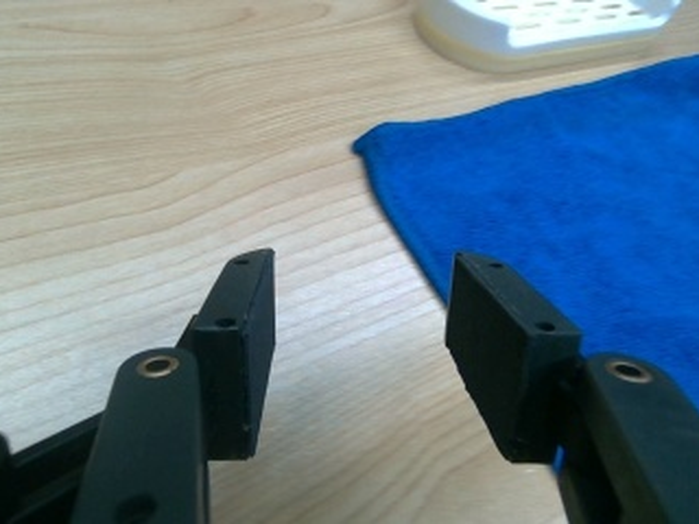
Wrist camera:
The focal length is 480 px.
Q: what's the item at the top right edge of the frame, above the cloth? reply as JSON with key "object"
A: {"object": "white plastic item with slots on top and a yellowish base, partly out of frame"}
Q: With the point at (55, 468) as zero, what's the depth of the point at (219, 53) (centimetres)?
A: approx. 14.4 centimeters
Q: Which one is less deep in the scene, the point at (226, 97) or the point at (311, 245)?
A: the point at (311, 245)
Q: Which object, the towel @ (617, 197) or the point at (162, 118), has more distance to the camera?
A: the towel @ (617, 197)
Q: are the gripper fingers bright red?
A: No, the gripper fingers are black.
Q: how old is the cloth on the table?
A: Can't tell the cloth's age from a photo.
